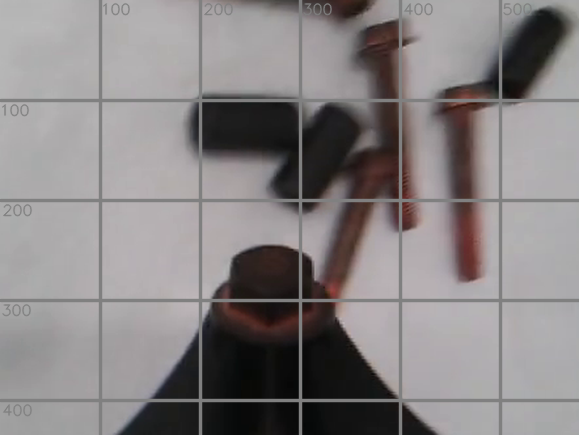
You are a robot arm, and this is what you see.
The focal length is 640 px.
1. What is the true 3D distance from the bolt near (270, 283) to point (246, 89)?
It comes to 11.0 cm.
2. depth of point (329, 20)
Its depth is about 20.2 cm.
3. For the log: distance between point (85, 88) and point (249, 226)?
Best guess: 6.4 cm.
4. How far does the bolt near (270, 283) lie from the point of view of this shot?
About 9.7 cm.
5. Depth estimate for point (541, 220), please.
The camera is 24.8 cm from point (541, 220).
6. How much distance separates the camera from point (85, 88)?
Depth: 17.7 cm.
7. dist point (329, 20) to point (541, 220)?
roughly 11.3 cm
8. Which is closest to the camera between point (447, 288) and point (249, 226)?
Point (249, 226) is in front.
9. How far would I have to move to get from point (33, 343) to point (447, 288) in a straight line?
Somewhere around 13.9 cm.
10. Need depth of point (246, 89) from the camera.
19.5 cm or so.
